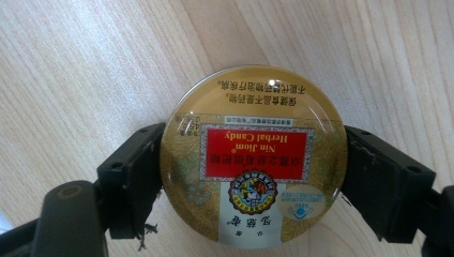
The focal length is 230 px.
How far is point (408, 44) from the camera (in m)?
0.105
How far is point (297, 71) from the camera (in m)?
0.104
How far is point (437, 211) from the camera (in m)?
0.060
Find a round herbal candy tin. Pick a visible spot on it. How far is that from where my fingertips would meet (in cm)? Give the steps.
Where the fingertips would meet: at (244, 146), depth ≈ 11.2 cm
Round herbal candy tin: at (254, 141), depth ≈ 7.8 cm
Forward = object depth − fingertip depth = 7.8 − 11.2 = -3.4 cm
Right of the fingertips ≈ 0.0 cm
Down from the fingertips ≈ -0.4 cm
Straight-line distance = √(forward² + right² + down²) = √((-3.4)² + 0.0² + (-0.4)²) = 3.4 cm
